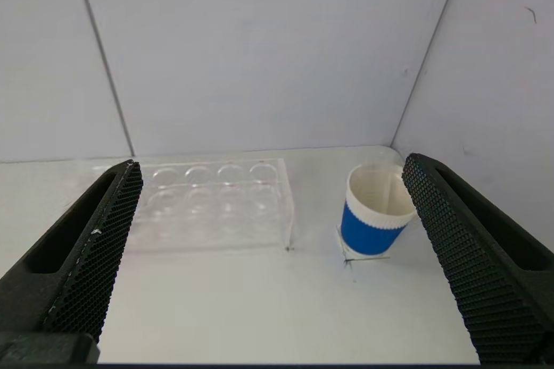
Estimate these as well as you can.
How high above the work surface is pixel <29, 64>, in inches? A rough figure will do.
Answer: roughly 6 inches
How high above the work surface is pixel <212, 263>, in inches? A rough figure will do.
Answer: roughly 0 inches
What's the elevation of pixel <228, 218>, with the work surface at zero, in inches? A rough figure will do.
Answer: roughly 1 inch
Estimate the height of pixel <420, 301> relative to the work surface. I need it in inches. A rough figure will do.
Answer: roughly 0 inches
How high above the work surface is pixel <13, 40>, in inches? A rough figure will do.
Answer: roughly 7 inches
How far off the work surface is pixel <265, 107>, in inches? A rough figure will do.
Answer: roughly 3 inches
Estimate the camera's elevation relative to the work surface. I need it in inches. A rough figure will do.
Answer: roughly 14 inches
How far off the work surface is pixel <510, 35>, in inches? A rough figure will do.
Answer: roughly 9 inches
